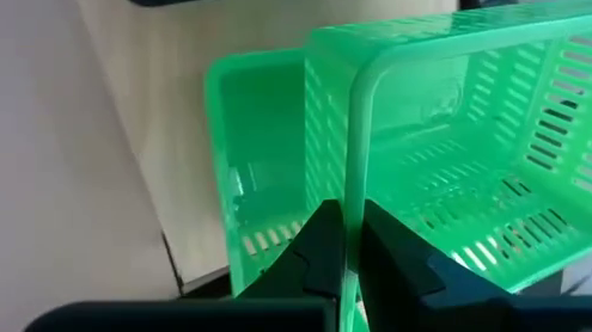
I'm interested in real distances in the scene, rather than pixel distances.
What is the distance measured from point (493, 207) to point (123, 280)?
0.225m

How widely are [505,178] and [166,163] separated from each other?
181mm

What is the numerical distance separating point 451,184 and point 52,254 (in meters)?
0.227

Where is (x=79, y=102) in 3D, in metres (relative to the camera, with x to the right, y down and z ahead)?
(-0.112, -0.033, 0.208)

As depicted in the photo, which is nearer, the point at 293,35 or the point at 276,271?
the point at 276,271

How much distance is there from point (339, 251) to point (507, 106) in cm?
17.3

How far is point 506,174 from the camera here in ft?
0.691

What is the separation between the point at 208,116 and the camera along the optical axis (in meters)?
0.186

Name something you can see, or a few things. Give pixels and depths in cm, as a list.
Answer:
- green basket (254, 182): 20.6 cm

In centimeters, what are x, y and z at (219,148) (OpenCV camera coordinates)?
(-3.6, -0.8, 19.0)

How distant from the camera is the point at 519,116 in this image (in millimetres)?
201

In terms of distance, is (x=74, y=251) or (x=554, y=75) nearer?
(x=554, y=75)

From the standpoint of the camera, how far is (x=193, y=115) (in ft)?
0.638

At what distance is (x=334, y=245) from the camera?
7.7 centimetres

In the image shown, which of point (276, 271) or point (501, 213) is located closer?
point (276, 271)

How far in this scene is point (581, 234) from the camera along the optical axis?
0.577ft

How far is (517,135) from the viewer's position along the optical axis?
0.674 feet

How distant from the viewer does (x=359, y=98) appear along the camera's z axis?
8.1cm
